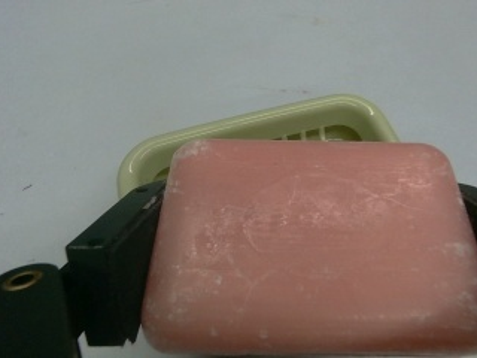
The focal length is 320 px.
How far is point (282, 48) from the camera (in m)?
0.22
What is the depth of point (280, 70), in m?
0.21
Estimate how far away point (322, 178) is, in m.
0.08
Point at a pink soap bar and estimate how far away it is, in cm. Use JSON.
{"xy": [316, 257], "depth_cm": 6.6}
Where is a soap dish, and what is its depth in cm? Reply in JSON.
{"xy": [339, 117], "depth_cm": 15.7}
